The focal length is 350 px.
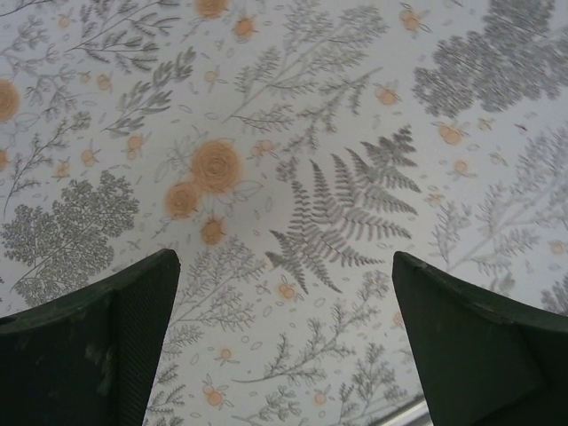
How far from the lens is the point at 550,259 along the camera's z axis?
268 mm

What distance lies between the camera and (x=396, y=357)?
0.286 meters

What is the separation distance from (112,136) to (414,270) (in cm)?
29.0

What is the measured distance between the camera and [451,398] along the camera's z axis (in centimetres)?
9.4

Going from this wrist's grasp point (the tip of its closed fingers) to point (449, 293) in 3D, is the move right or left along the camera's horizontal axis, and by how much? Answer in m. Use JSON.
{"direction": "right", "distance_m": 0.045}

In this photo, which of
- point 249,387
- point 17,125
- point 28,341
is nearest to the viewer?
point 28,341

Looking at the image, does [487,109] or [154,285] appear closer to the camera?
[154,285]

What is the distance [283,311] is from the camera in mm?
297

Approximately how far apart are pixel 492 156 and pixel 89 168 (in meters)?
0.345

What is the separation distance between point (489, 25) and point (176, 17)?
0.257 m

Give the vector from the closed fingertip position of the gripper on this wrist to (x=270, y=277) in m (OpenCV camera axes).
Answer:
(-0.010, 0.036, 0.148)

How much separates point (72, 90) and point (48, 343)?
31.6cm

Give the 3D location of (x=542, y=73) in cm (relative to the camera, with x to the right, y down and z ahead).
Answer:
(20.1, -10.8, 26.4)

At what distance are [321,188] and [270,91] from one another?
3.63 inches

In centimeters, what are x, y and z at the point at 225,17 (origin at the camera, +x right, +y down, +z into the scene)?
(-4.7, -16.8, 29.5)

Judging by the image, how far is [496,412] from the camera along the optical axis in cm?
7.4

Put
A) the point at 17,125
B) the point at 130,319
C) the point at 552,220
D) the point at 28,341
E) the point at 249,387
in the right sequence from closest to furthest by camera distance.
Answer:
the point at 28,341
the point at 130,319
the point at 552,220
the point at 249,387
the point at 17,125

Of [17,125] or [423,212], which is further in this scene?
[17,125]

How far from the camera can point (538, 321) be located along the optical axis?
0.238ft

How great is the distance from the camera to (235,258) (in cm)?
30.1

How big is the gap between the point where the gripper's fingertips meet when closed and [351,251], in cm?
15.0

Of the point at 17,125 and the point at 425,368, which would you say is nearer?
the point at 425,368

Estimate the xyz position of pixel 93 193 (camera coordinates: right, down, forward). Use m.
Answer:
(-0.171, -0.018, 0.317)

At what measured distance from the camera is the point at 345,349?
11.46 inches

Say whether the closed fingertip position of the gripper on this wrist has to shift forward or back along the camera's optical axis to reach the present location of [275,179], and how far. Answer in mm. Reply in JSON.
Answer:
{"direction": "forward", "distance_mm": 145}

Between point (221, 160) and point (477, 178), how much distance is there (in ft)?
0.687

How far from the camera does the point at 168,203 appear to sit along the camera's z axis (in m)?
0.307
